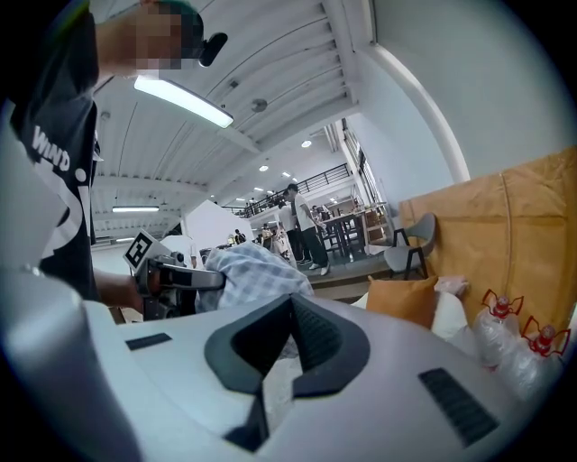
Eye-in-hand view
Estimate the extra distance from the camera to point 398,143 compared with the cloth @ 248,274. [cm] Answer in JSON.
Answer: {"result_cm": 96}
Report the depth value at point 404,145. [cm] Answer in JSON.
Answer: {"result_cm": 106}
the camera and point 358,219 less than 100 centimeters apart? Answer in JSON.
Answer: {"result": false}
